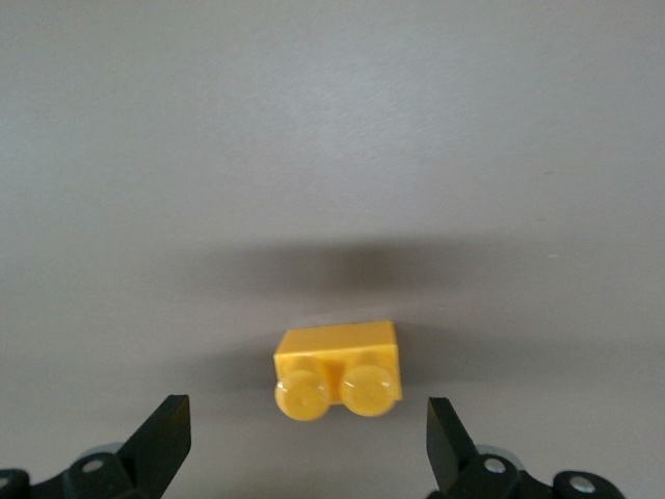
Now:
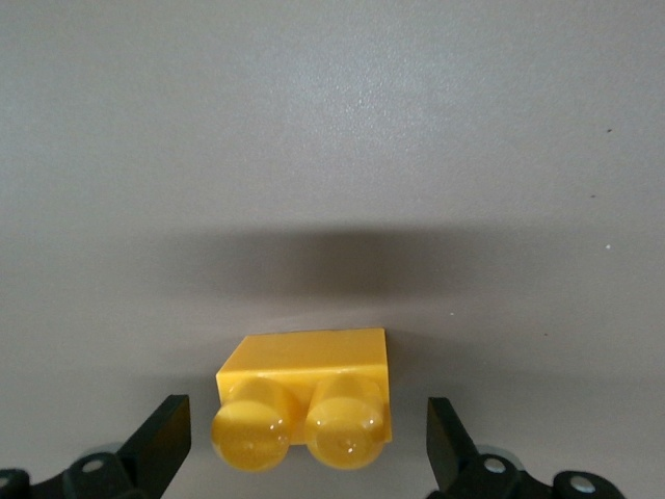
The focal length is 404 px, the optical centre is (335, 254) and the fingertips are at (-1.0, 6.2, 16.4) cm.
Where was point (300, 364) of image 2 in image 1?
[333, 346]
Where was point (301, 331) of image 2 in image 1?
[331, 324]
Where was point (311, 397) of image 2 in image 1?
[342, 369]
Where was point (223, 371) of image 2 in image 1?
[278, 353]
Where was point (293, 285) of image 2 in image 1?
[322, 289]
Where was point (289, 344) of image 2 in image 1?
[322, 334]
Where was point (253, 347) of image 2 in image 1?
[296, 337]
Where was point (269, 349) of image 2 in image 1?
[309, 338]
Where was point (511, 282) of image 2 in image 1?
[491, 281]
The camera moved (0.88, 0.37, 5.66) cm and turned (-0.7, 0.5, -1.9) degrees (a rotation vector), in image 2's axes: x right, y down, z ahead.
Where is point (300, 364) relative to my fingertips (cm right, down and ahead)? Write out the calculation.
Match in image 1: (333, 346)
Lens distortion: small
With the camera's turn undone = (333, 346) rotated by (0.7, -0.5, 1.9) degrees = (327, 341)
Disparity in x = 327 - 300 = 27 px
Pixels from centre = 327 - 335 = -8 px
Depth = (focal length * move right - pixels from centre * move ahead) / disparity = (404 * 0.88 - (-8) * 5.66) / 27 = (355.52 - (-45.28)) / 27 = 400.8 / 27 = 14.8 cm
Right of the camera = (x - centre x) * depth / focal length = (300 - 335) * 14.8 / 404 = -1.3 cm
Down from the camera = (y - centre y) * depth / focal length = (364 - 254) * 14.8 / 404 = 4.0 cm
From the fingertips = (right, down, depth) - fingertips = (-1.3, 4.0, 14.8) - (-1.0, 6.2, 16.4) = (-0.3, -2.2, -1.6) cm
Between the fingers? no
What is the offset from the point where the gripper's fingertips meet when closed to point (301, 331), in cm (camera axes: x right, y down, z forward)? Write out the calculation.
Match in image 1: (331, 324)
Lens distortion: small
With the camera's turn undone = (331, 324) rotated by (0.7, -0.5, 1.9) degrees = (325, 319)
Disparity in x = 325 - 301 = 24 px
Pixels from centre = 325 - 335 = -10 px
Depth = (focal length * move right - pixels from centre * move ahead) / disparity = (404 * 0.88 - (-10) * 5.66) / 24 = (355.52 - (-56.6)) / 24 = 412.12 / 24 = 17.2 cm
Right of the camera = (x - centre x) * depth / focal length = (301 - 335) * 17.2 / 404 = -1.4 cm
Down from the camera = (y - centre y) * depth / focal length = (331 - 254) * 17.2 / 404 = 3.3 cm
From the fingertips = (right, down, depth) - fingertips = (-1.4, 3.3, 17.2) - (-1.0, 6.2, 16.4) = (-0.4, -2.9, 0.8) cm
Between the fingers? no
